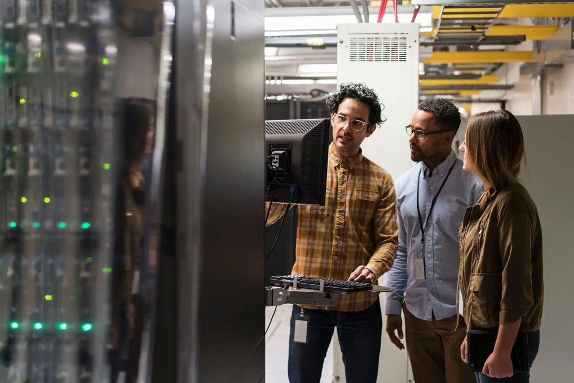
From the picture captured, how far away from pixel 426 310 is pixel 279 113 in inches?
168

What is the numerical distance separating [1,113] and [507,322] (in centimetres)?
145

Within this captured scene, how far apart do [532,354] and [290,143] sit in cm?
103

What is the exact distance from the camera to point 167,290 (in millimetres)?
769

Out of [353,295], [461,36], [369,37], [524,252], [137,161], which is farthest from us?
[461,36]

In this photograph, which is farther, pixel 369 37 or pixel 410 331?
pixel 369 37

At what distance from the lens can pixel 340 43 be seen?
3.20 metres

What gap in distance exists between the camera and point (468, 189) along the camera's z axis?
2386 mm

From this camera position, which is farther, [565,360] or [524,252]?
[565,360]

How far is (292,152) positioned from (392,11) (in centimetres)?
214

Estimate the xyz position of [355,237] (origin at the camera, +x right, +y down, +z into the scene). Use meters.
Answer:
(0.27, 0.18, 2.18)

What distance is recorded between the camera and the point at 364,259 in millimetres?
2200

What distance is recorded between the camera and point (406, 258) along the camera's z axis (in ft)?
8.29

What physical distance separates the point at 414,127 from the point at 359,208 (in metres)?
0.50

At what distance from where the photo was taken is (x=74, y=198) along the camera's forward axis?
73cm

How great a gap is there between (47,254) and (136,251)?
116 millimetres

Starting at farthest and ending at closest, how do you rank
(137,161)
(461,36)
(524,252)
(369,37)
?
(461,36) → (369,37) → (524,252) → (137,161)

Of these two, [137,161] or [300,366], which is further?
[300,366]

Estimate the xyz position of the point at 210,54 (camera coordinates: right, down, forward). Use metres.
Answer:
(-0.12, -0.21, 0.87)

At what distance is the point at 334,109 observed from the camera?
2.37 meters

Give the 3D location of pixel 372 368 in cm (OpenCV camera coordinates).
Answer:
(33, 68, 214)

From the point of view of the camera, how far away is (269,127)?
81.2 inches

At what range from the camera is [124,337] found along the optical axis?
734 mm
